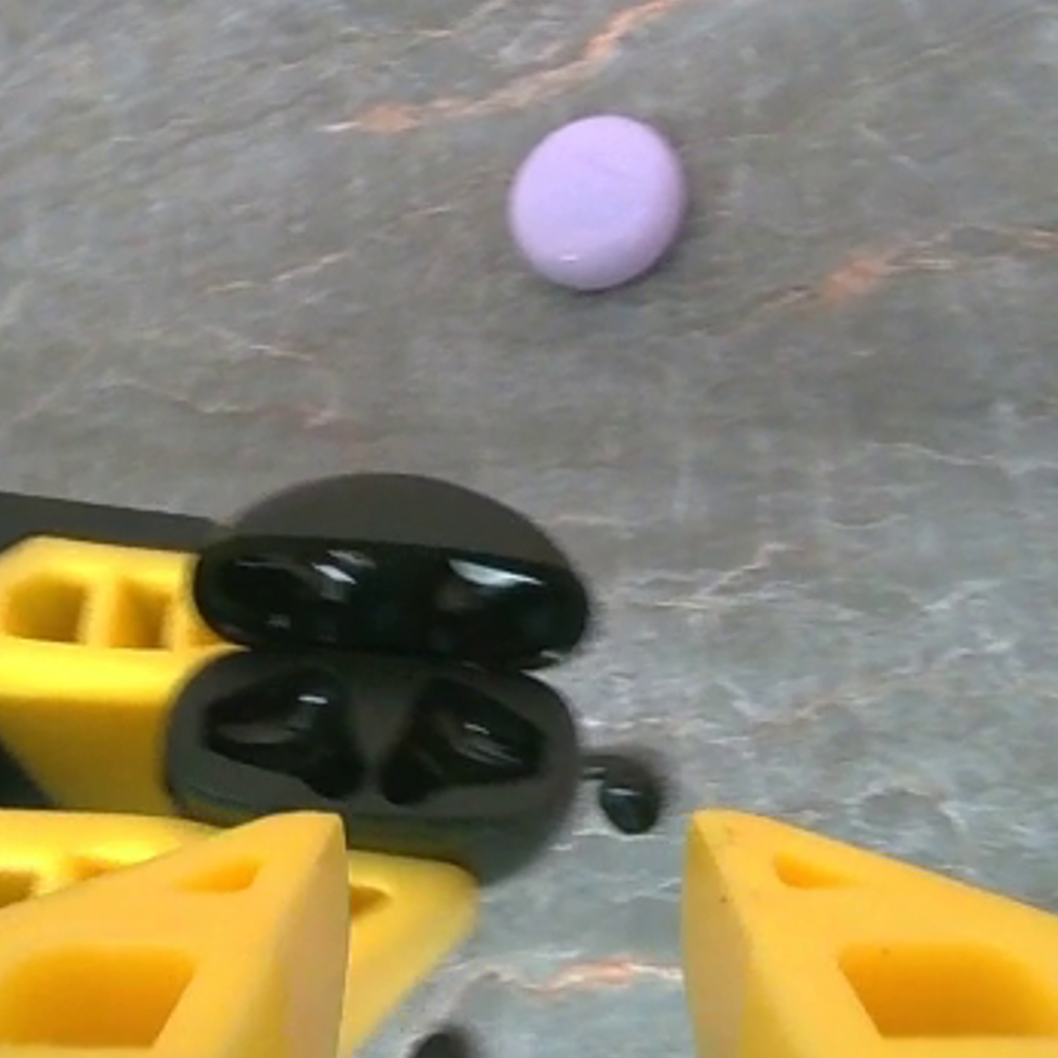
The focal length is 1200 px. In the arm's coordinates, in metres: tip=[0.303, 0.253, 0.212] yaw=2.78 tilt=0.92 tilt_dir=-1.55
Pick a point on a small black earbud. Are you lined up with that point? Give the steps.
Small black earbud: pixel (631, 784)
Going straight down, the gripper lands at: (911, 878)
Offset right in the picture ≈ -0.061 m
Offset up in the picture ≈ 0.022 m
Picture right, in the arm's axes = (cos(yaw), sin(yaw)) = (cos(2.78), sin(2.78)) = (-0.935, 0.354)
Picture up, in the arm's axes = (-sin(yaw), cos(yaw)) = (-0.354, -0.935)
Move = offset right × picture right + offset up × picture up = -0.061 × (-0.935, 0.354) + 0.022 × (-0.354, -0.935) = (0.049, -0.042) m
Goal = tip + move = (0.303, 0.253) + (0.049, -0.042) = (0.352, 0.211) m
Distance to move = √(0.049² + (-0.042)²) = 0.065 m
Lined up (within 0.02 m)? 0.065 ≥ 0.02, so no
